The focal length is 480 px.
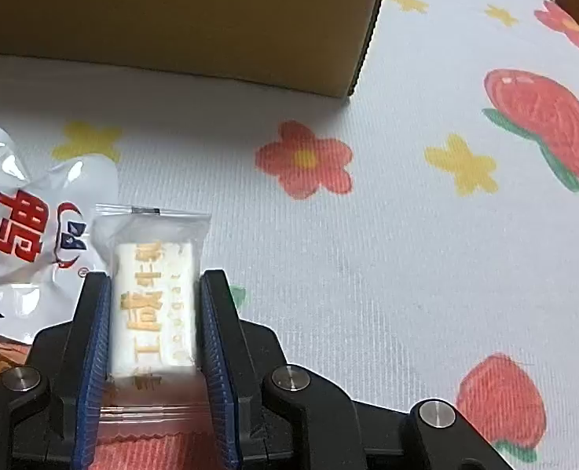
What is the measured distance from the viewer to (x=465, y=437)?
0.073 m

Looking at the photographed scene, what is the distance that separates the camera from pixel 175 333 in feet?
0.352

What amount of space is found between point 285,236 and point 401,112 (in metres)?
0.082

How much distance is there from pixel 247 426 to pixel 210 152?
4.16 inches

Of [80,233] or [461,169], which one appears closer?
[80,233]

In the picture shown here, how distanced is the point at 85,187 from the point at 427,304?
0.353ft

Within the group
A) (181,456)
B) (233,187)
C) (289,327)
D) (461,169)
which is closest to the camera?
(181,456)

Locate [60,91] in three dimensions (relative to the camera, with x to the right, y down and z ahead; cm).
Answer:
(-8.7, -5.5, 16.4)

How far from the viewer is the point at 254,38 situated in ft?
0.538

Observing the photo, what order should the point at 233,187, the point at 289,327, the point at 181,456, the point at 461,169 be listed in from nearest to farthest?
the point at 181,456, the point at 289,327, the point at 233,187, the point at 461,169

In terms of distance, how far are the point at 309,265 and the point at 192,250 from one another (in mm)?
37

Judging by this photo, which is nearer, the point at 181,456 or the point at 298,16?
the point at 181,456

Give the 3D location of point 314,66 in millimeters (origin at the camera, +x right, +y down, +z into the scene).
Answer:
(11, -62, 174)

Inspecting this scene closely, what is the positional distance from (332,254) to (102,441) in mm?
83

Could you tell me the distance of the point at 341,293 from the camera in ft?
0.457

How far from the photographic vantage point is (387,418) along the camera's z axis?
0.275 ft

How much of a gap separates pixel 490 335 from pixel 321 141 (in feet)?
0.294

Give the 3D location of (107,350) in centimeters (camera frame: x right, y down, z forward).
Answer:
(-3.9, 2.7, 10.1)

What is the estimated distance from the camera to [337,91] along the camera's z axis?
0.184 meters

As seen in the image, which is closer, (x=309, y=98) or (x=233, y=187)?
(x=233, y=187)

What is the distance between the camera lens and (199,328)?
0.110m

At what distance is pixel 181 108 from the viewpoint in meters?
0.169

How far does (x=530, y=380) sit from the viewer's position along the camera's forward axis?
13.4cm
